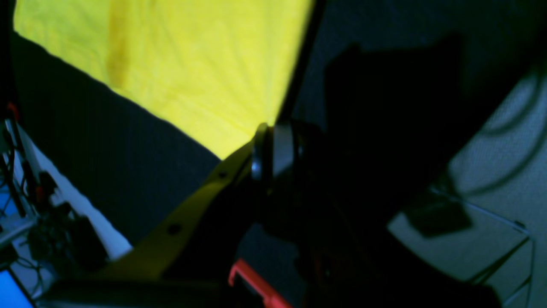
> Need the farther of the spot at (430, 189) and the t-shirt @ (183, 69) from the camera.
The t-shirt @ (183, 69)
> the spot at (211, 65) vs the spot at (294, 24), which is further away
The spot at (211, 65)
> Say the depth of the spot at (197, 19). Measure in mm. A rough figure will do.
145 millimeters
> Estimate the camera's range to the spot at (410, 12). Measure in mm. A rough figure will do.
90 millimeters
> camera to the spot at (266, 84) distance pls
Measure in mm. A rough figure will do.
128 millimeters
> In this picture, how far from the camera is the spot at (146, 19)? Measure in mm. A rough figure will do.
166 millimeters
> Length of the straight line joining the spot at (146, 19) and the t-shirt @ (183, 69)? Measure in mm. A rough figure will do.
50 millimeters
